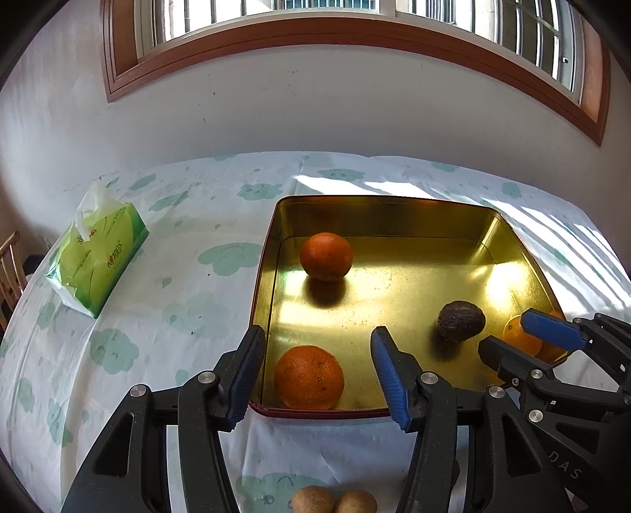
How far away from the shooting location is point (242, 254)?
0.232 metres

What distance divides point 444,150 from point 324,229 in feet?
1.477

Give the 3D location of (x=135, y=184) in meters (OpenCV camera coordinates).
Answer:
(-0.377, -0.171, 0.377)

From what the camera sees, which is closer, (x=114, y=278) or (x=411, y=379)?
(x=411, y=379)

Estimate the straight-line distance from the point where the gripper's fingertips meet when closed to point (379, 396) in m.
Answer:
0.067

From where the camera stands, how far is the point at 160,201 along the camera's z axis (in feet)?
1.042

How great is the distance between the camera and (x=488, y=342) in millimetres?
111

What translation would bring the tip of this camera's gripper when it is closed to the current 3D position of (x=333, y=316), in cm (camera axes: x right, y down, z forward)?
(1.2, 0.4, 5.5)

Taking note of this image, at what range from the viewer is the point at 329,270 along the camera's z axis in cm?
18.9

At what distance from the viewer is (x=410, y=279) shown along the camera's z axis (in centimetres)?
20.9

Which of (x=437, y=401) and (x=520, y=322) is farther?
(x=520, y=322)

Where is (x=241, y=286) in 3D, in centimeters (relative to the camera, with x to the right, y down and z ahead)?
(-6.6, 1.7, 20.5)

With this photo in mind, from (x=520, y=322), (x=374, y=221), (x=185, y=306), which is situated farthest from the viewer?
(x=374, y=221)

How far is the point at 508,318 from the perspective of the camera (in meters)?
0.174

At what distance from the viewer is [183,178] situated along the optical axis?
36.0cm

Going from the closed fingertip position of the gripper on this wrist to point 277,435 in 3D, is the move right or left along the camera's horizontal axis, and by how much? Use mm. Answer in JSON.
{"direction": "left", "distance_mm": 25}

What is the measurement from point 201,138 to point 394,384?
65.1 cm

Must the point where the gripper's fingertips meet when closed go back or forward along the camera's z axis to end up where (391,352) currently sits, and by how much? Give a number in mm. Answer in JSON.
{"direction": "back", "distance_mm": 35}

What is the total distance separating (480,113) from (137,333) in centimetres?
71.8

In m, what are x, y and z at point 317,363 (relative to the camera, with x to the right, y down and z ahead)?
(0.000, 0.053, 0.126)

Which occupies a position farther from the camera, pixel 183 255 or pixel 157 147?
pixel 157 147

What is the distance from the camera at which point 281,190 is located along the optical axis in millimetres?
315

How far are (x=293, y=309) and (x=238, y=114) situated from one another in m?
0.503

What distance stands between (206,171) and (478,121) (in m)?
0.602

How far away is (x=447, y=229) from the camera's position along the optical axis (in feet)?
0.771

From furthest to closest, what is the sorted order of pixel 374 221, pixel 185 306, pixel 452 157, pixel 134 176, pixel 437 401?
pixel 452 157 > pixel 134 176 > pixel 374 221 > pixel 185 306 > pixel 437 401

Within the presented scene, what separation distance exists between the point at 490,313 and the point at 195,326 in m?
0.259
